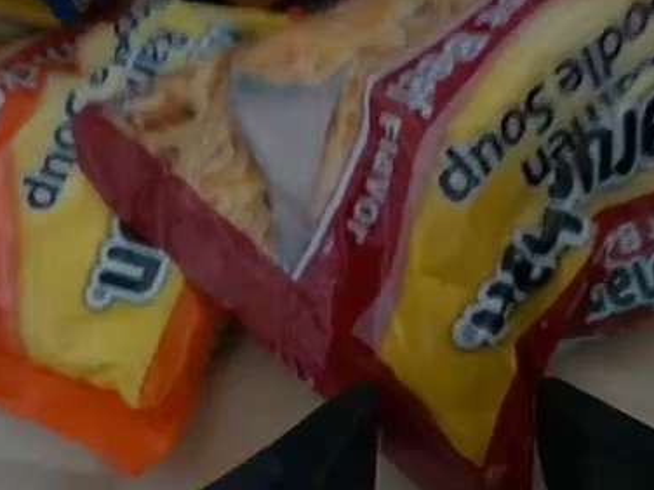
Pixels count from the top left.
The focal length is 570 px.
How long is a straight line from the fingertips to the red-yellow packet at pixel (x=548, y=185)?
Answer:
Approximately 4.4 cm.
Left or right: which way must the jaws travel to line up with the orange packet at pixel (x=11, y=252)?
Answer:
Left.
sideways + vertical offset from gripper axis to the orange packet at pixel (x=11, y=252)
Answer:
Left 9.6 cm, up 2.6 cm.
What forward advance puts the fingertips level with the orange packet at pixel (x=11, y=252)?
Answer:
Approximately 1.9 cm.
